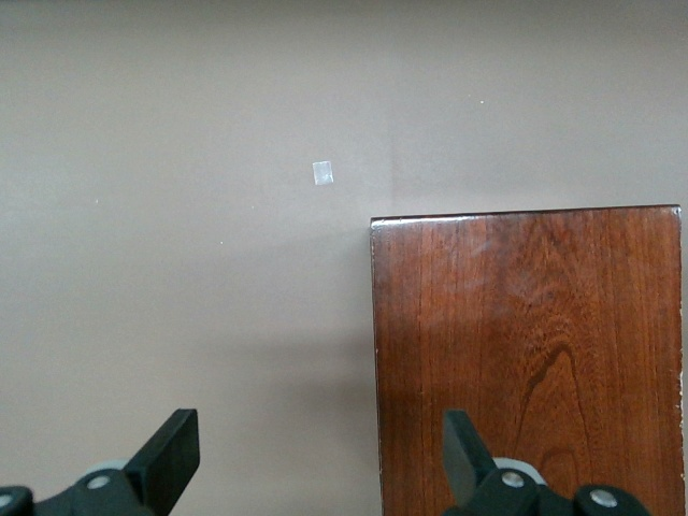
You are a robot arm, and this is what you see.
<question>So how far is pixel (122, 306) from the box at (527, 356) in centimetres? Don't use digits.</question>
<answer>fifty-one centimetres</answer>
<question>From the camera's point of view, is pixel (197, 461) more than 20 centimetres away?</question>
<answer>no</answer>
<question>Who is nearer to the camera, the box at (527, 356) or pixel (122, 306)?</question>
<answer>the box at (527, 356)</answer>
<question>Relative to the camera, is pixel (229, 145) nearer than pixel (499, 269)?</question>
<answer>no</answer>
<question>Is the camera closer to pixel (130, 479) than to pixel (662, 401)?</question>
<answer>yes</answer>
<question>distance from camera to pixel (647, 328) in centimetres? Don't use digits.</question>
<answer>thirty-four centimetres</answer>
